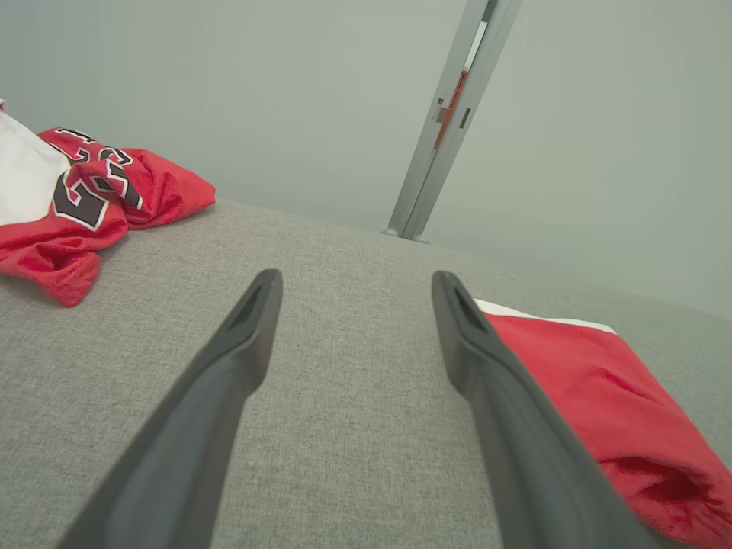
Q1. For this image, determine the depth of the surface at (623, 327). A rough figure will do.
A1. The camera sees the surface at (623, 327) at a depth of 42 centimetres.

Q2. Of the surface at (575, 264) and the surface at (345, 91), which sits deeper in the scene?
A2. Between the surface at (575, 264) and the surface at (345, 91), the one lying at greater depth is the surface at (575, 264).

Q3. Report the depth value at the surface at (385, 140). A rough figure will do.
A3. The surface at (385, 140) is at a depth of 67 centimetres.

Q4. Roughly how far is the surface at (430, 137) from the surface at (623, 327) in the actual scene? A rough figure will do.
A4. From the surface at (430, 137) to the surface at (623, 327) it is 43 centimetres.

